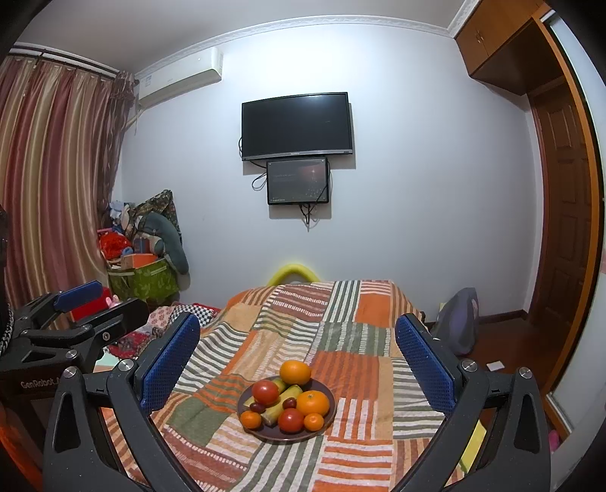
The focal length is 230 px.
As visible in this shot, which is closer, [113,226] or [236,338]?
[236,338]

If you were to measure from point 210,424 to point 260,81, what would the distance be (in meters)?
1.88

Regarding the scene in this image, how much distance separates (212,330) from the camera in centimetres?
64.3

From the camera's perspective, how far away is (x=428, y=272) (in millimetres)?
1451

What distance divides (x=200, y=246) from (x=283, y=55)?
1623 mm

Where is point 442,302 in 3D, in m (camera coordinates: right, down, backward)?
(1.088, 0.381, -1.470)

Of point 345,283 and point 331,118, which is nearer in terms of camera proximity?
point 345,283

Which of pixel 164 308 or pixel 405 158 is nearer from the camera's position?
pixel 164 308

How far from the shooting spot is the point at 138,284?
1.34 meters

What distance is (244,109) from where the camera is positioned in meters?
1.37

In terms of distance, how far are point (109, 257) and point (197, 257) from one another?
74.4 cm

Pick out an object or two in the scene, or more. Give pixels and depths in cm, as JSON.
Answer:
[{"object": "dark round plate", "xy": [329, 417], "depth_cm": 34.6}, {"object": "TV", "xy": [297, 124], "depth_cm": 134.0}, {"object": "striped patchwork cloth", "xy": [341, 333], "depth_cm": 64.7}]

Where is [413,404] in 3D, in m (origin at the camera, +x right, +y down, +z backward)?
(0.234, 0.306, -0.349)

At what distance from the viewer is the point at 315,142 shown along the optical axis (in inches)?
53.04

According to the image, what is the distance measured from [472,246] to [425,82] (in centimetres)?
124.4

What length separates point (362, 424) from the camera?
1.101 ft

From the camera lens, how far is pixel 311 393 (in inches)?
14.93

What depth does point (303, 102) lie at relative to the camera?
1.30 meters
